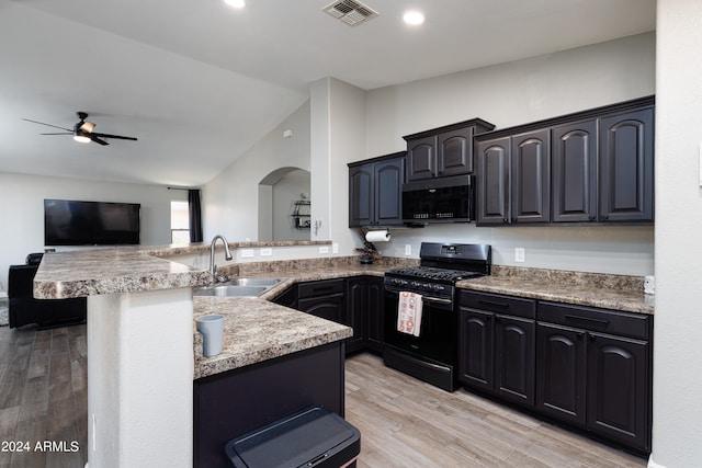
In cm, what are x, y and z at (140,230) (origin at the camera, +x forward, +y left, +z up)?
(845, 506, 8)

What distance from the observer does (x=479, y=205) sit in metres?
2.90

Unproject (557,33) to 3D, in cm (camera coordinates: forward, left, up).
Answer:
(254, -149, 145)

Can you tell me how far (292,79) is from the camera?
13.3 ft

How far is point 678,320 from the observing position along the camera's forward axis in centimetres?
175

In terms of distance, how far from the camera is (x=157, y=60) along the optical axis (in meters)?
3.86

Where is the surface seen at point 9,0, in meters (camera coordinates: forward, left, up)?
(2.89, 2.82, 1.93)

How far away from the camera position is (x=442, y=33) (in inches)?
108

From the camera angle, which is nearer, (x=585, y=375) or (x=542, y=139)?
(x=585, y=375)

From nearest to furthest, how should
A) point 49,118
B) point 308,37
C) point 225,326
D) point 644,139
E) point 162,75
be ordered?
point 225,326, point 644,139, point 308,37, point 162,75, point 49,118

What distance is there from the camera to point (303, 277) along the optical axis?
3.07 meters

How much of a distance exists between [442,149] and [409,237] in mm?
1116

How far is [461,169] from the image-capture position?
300 cm

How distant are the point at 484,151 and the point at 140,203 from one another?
8.33 metres

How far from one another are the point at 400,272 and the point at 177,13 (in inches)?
113

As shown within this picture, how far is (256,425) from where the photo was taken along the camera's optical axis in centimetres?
109

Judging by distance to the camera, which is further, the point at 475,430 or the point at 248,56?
the point at 248,56

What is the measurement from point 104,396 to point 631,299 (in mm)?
2615

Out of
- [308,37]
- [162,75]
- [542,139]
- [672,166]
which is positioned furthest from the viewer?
[162,75]

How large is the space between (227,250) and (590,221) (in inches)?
96.2

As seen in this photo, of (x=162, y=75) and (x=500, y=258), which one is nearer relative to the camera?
(x=500, y=258)

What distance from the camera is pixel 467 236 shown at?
338 centimetres

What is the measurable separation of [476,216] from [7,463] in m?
3.44
